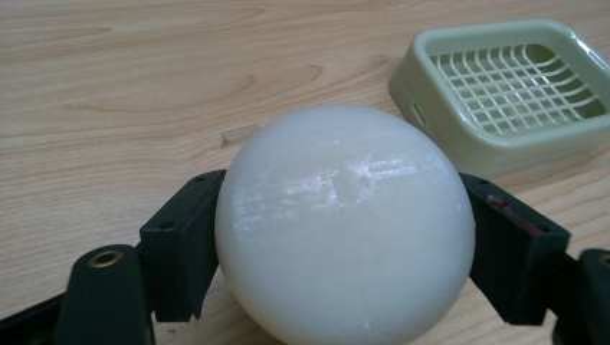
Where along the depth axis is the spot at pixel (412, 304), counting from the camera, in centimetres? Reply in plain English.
Close to 6.7 cm.
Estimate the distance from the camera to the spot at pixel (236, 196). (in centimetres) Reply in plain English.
Roughly 7.5 cm from the viewpoint.
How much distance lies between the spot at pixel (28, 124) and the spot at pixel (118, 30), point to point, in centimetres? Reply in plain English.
Somewhere around 7.7 cm.
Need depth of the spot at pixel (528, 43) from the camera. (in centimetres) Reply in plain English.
That's 20.4 cm.
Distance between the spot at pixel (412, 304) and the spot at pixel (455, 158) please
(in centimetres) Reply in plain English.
About 11.3 cm apart.
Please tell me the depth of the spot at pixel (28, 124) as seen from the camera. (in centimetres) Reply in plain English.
About 15.0 cm.
